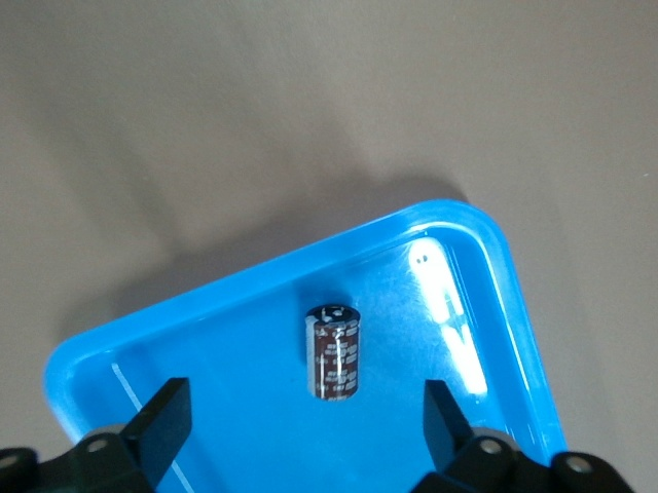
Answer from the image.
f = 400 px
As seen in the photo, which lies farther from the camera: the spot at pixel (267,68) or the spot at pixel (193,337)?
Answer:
spot at pixel (193,337)
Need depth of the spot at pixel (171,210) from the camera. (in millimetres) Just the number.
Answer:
222
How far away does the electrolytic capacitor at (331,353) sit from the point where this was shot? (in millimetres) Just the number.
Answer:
209
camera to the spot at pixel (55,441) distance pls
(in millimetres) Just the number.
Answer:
263
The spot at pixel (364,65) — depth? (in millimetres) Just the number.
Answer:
202
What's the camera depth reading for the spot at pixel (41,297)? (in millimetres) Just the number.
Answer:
237
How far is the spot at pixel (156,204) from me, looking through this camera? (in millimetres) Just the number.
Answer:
222
